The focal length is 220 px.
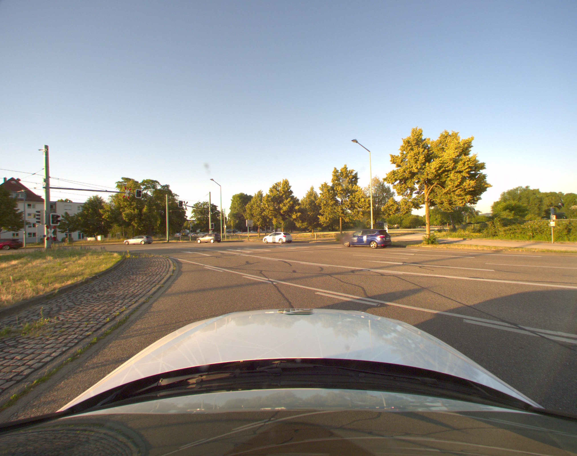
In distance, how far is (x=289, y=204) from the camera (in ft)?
106

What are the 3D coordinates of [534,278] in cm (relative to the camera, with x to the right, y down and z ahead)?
(719, 152, 643)

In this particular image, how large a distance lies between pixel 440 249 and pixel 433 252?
9.43ft

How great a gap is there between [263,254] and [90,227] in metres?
49.9

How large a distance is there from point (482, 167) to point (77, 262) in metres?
27.6

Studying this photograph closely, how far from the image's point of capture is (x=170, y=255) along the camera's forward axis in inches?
559

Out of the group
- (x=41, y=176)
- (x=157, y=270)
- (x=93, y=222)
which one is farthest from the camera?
(x=93, y=222)

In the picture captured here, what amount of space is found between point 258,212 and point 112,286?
1513 inches

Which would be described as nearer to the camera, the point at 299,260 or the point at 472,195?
the point at 299,260

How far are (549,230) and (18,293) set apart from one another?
3385cm

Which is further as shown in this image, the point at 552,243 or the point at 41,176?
the point at 41,176

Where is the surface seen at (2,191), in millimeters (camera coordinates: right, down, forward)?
(-46627, -5563, 34744)

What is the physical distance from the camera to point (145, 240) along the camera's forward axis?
34.5 m

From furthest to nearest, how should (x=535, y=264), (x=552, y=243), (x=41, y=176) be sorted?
(x=41, y=176)
(x=552, y=243)
(x=535, y=264)

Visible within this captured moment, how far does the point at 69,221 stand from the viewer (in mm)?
38229

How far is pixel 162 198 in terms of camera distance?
151 ft

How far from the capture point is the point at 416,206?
812 inches

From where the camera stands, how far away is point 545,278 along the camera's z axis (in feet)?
21.1

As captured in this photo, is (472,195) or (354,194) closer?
(472,195)

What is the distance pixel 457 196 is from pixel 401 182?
542cm

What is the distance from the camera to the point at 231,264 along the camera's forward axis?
32.5ft

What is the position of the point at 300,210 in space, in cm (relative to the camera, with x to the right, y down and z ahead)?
(115, -248, 3263)

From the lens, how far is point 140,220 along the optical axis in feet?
135
